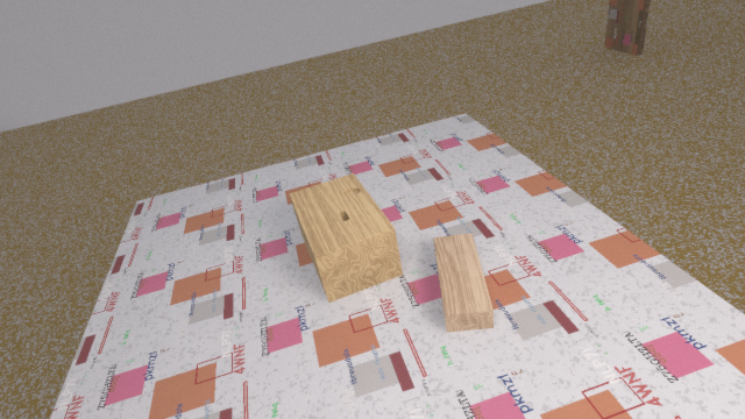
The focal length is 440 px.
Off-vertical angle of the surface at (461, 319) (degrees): 1 deg
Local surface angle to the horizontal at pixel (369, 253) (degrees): 90 deg
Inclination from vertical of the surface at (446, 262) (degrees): 90 deg
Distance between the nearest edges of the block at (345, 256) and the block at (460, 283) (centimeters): 4.6 cm
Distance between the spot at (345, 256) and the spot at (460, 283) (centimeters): 14.1 cm
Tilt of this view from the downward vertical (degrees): 58 deg
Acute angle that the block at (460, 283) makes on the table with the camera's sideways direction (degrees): 88 deg
